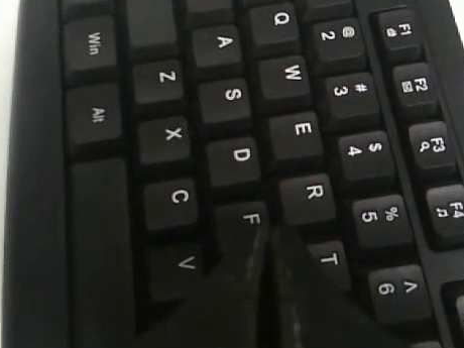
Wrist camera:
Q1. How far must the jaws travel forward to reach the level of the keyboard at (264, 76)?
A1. 5.0 cm.

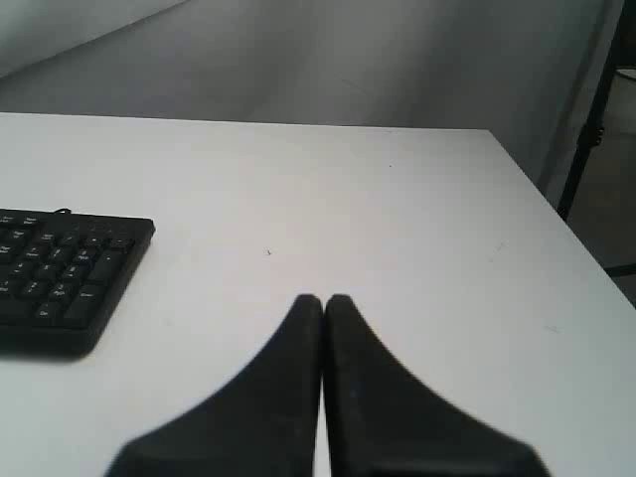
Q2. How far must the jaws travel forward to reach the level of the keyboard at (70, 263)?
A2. 21.9 cm.

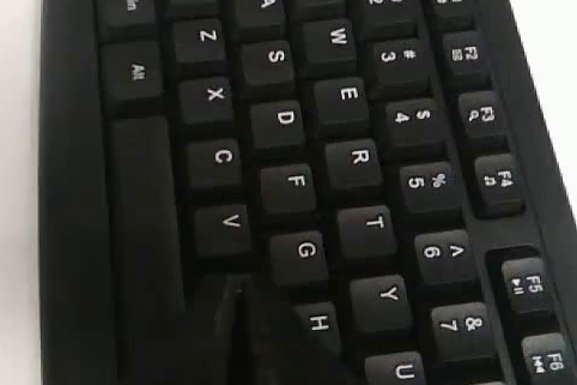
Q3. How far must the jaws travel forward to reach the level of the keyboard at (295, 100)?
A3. 6.8 cm.

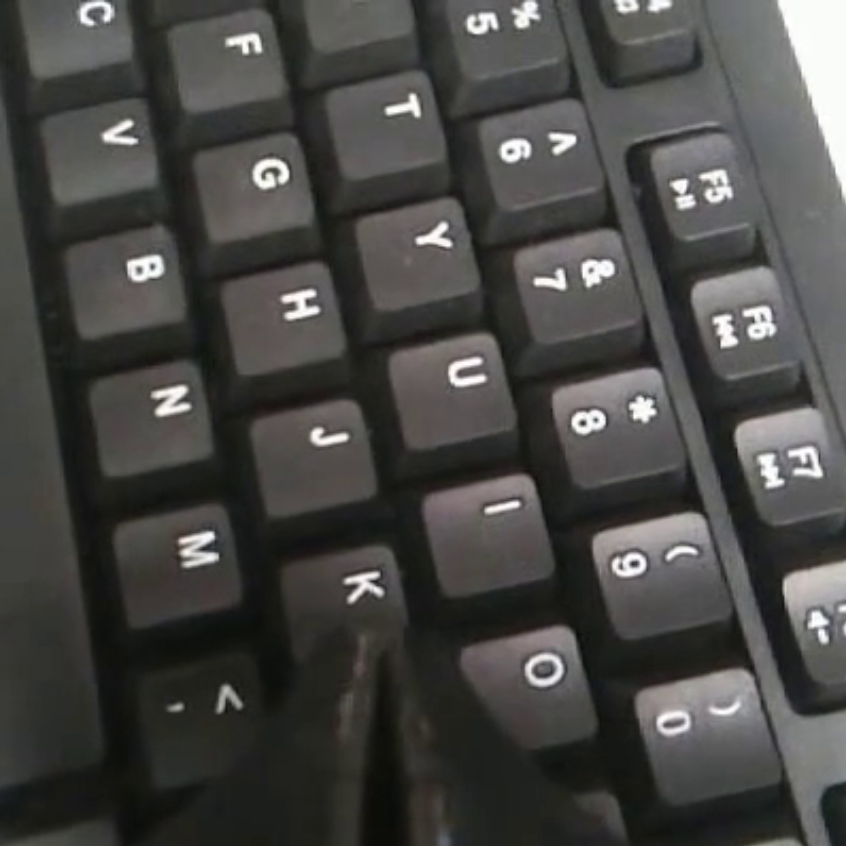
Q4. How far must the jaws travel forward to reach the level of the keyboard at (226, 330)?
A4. 3.4 cm.

